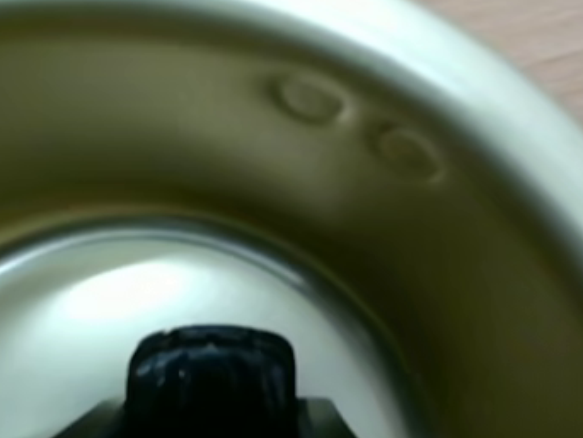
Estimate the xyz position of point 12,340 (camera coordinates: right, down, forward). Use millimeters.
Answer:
(-57, 25, 133)

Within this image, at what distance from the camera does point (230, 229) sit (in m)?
0.139

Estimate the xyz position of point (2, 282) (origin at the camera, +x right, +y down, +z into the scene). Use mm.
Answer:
(-59, 13, 135)

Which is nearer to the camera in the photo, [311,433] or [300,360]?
[311,433]

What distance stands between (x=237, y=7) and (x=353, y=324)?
7.8 cm

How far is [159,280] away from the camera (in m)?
0.139

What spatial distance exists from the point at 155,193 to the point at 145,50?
47 millimetres

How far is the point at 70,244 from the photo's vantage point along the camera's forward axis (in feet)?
0.454

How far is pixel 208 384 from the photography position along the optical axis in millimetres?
102

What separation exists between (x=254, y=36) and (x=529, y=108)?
34mm

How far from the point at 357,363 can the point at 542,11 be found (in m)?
0.101

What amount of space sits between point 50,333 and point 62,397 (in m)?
0.013

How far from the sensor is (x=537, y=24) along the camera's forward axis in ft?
0.544

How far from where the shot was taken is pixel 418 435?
134 mm

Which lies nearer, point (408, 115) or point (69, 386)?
point (408, 115)

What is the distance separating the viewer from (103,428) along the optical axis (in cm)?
9.8

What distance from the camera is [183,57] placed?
8.9 centimetres

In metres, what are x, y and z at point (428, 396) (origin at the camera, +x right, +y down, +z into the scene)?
(0.027, 0.036, 0.131)

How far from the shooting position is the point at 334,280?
0.138 metres

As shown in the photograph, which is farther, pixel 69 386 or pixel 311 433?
pixel 69 386
